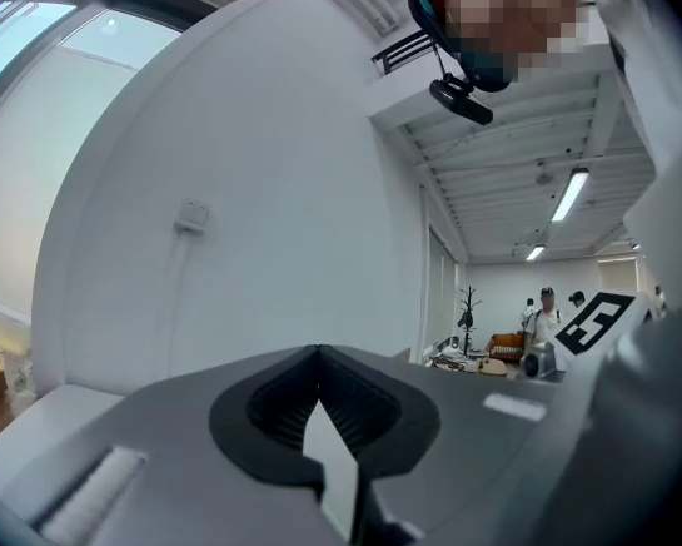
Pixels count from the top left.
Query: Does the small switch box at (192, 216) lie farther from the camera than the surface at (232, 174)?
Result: No.
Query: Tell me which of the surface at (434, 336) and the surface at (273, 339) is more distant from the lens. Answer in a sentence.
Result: Comparing the surface at (273, 339) and the surface at (434, 336), the more distant object is the surface at (434, 336).
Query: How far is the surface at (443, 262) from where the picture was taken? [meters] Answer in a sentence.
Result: Along the camera's viewing axis, the surface at (443, 262) is 3.55 m out.
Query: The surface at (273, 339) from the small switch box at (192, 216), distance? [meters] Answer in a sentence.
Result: Measured in 3D, the distance from the surface at (273, 339) to the small switch box at (192, 216) is 0.47 m.
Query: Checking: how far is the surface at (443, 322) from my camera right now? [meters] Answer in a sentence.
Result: From the lens, the surface at (443, 322) is about 3.52 m away.
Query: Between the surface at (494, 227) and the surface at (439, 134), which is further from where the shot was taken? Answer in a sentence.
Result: Comparing how far the surface at (439, 134) and the surface at (494, 227) are from the camera, the farther is the surface at (494, 227).
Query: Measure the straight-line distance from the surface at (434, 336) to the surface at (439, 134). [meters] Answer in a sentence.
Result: From the surface at (434, 336) to the surface at (439, 134) it is 2.90 m.
